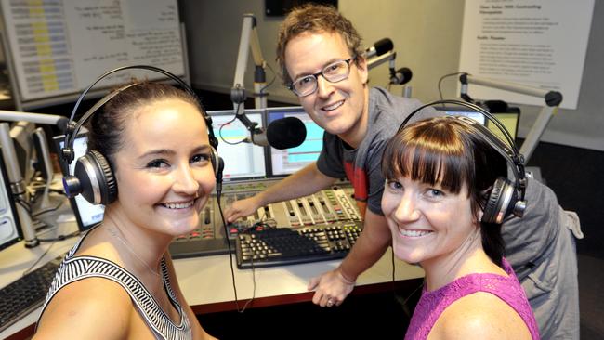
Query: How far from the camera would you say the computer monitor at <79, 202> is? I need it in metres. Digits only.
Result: 1.7
